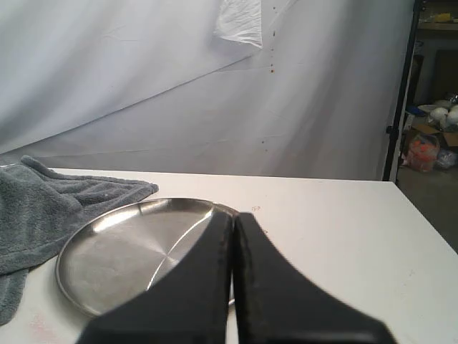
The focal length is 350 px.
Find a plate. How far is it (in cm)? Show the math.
Pixel: (115, 258)
Edge pixels: (61, 291), (208, 200)
Apparent span = √((208 − 61)² + (291 − 200)²) = 173 px
Physical span ≈ 24.7 cm
Distance from the camera = focal length × physical span ÷ apparent span = 350 × 24.7 ÷ 173 = 50.0 cm
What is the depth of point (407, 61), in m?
1.11
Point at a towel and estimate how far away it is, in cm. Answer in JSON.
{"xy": [46, 204], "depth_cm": 48.0}
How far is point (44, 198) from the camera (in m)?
0.47
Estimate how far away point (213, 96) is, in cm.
117.5
